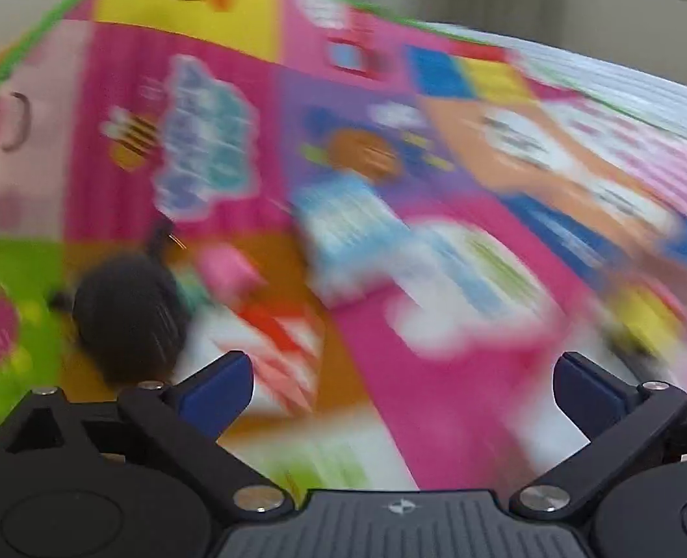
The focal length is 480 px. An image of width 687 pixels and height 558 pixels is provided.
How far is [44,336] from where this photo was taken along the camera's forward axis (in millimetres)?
305

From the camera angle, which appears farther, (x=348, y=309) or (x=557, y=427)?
(x=348, y=309)

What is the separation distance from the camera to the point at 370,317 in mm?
337

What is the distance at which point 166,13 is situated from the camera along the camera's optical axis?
385 mm

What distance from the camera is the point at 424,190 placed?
1.532ft

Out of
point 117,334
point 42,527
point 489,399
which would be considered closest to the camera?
point 42,527

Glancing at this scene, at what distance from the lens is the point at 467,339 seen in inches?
12.52

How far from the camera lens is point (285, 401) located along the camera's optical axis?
0.917 feet

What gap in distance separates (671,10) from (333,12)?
67.77 inches

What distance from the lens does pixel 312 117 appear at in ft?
1.605

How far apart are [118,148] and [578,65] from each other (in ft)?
3.188

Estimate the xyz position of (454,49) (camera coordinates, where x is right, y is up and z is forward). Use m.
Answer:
(0.158, 0.337, 0.646)

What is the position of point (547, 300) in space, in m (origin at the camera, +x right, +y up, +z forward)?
(0.153, -0.018, 0.345)

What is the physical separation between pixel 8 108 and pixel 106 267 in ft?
0.607

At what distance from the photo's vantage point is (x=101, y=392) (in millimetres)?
280

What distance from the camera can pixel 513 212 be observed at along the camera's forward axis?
439 millimetres

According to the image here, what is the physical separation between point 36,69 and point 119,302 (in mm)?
235

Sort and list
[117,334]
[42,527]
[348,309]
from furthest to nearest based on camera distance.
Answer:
[348,309], [117,334], [42,527]

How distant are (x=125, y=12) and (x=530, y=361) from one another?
44.0 cm

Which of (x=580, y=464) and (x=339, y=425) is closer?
(x=580, y=464)

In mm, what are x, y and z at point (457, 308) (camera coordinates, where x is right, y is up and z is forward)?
(81, -21, 342)

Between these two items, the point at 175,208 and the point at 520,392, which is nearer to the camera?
the point at 520,392

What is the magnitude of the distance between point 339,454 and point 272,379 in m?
0.063
